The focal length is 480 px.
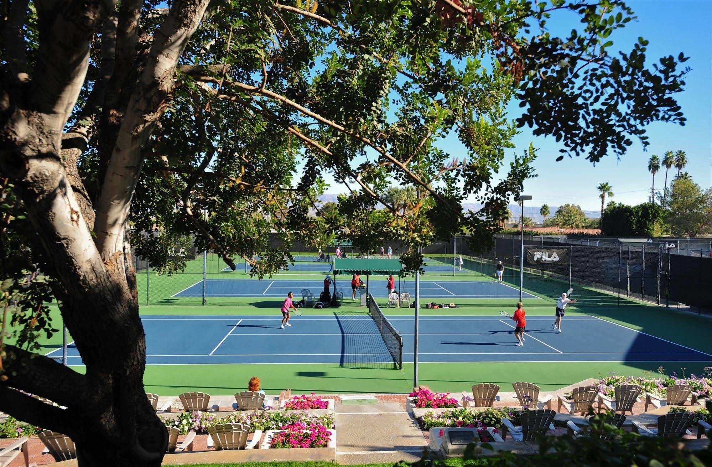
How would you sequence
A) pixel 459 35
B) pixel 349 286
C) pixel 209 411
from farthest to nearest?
pixel 349 286, pixel 209 411, pixel 459 35

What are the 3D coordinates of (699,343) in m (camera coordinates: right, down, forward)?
(14.36, 4.62, 20.05)

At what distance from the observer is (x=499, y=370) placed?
1622 centimetres

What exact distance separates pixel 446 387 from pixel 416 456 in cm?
575

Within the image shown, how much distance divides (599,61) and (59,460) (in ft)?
34.7

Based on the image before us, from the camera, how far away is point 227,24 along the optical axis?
796 cm

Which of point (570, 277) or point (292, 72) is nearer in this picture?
point (292, 72)

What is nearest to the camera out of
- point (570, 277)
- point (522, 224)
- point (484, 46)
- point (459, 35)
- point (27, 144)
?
point (27, 144)

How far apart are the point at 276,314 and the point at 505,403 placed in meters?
15.2

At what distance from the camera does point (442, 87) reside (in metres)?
6.82

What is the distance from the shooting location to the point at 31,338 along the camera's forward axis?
395 centimetres

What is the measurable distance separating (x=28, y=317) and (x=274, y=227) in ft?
19.5

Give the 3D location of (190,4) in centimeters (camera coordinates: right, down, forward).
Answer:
(-143, -198, 413)

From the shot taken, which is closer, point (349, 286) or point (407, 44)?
point (407, 44)

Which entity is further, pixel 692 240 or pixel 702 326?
pixel 692 240

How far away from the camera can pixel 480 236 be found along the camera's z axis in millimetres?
6465

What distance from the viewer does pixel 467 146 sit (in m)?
7.92

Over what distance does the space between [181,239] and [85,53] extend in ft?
52.0

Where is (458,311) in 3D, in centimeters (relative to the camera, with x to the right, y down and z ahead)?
(574, 437, 2683)

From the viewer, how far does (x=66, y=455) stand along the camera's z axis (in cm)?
881

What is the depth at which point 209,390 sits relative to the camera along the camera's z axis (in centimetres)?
1397

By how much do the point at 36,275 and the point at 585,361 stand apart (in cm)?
1775

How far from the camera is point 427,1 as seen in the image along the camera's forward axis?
476cm
